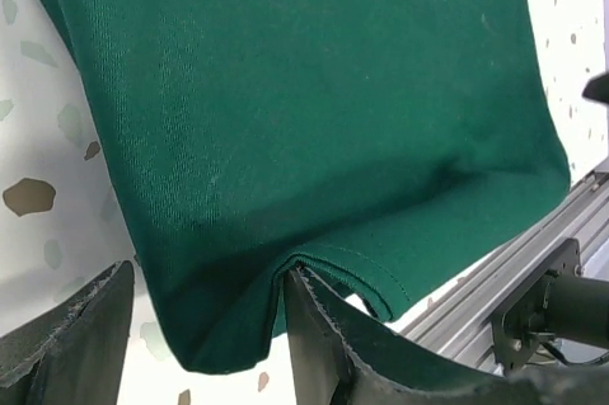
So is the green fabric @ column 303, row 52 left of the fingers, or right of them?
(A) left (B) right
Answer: B
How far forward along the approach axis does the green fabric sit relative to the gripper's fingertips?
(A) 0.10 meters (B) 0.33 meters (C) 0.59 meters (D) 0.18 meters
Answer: A
